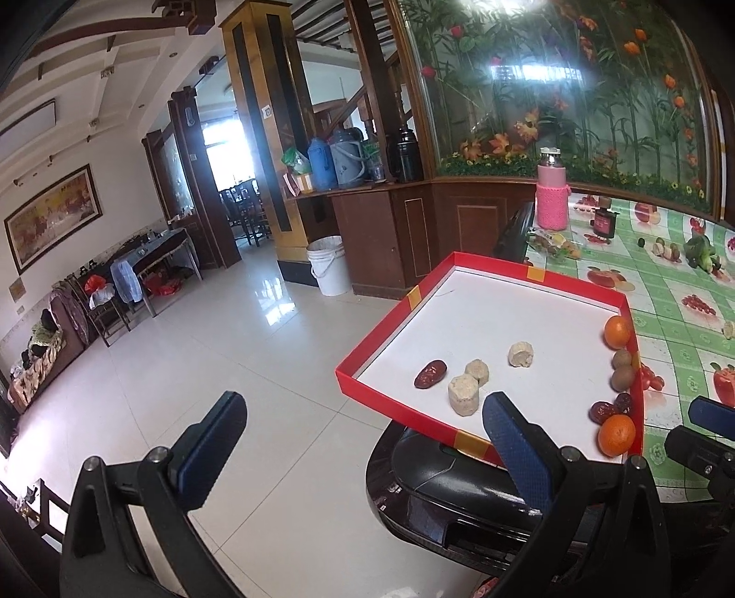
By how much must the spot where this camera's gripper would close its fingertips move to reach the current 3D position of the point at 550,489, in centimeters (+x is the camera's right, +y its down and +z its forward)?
(5.0, 1.3, -7.8)

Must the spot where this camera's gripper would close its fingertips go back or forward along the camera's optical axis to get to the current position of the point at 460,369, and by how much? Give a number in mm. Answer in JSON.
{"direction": "forward", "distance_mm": 114}

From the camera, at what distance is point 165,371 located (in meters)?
1.624

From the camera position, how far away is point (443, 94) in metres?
1.145

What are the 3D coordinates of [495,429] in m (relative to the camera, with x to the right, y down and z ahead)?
(0.050, 0.045, 0.094)

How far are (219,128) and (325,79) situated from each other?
6.654ft

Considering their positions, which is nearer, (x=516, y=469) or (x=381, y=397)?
(x=516, y=469)

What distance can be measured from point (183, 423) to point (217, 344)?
0.698 metres

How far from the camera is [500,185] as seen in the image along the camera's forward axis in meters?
1.213

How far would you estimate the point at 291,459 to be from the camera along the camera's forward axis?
98.5 centimetres

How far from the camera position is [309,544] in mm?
679

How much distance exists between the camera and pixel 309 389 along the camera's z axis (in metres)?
1.308

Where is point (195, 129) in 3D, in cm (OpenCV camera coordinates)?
(-205.4, -218.4, 244.4)

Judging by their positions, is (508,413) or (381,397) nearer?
(508,413)

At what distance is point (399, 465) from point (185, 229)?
369.1 cm

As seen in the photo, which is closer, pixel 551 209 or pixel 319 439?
pixel 551 209

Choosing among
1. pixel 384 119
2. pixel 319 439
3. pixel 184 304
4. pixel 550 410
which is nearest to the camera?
pixel 550 410

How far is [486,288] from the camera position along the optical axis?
346mm

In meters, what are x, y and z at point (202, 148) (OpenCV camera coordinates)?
(-1.984, -1.975, 2.623)

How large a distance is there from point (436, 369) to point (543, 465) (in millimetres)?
174

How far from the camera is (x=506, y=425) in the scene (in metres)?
0.086

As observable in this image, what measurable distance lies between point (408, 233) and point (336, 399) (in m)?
0.989

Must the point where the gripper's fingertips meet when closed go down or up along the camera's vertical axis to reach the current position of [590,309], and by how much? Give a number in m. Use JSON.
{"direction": "up", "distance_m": 0.037}

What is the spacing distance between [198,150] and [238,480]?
345.0 centimetres

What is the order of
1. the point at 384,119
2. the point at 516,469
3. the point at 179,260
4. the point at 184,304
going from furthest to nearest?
the point at 179,260 → the point at 184,304 → the point at 384,119 → the point at 516,469

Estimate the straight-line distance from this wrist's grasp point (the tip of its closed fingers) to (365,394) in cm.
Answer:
9.3

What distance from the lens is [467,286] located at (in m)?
0.353
